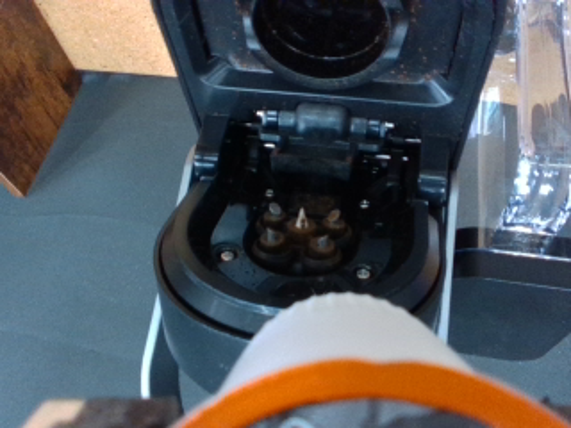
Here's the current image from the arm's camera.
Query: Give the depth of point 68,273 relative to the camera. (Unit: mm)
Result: Estimated at 521mm.
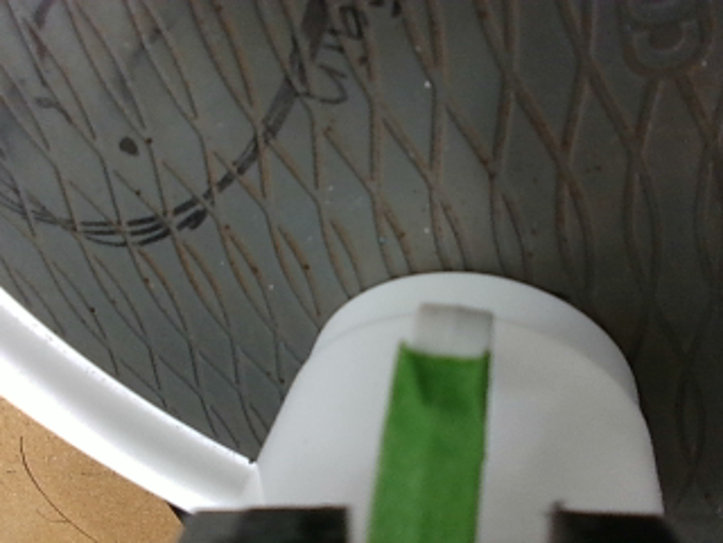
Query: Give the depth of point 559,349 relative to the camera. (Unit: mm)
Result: Estimated at 110mm.
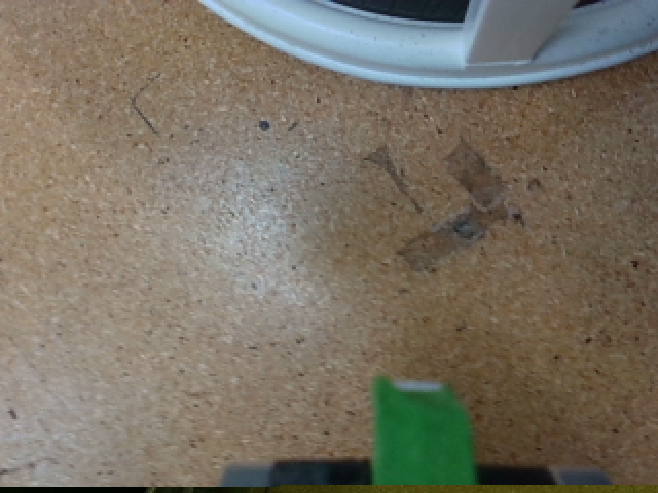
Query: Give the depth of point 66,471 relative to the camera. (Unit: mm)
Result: Estimated at 252mm.
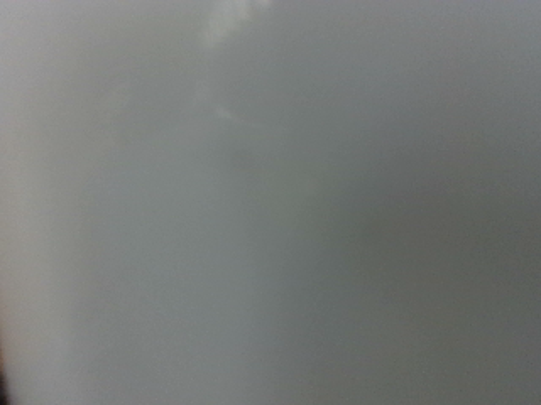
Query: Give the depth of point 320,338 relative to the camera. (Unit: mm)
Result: Estimated at 170mm.
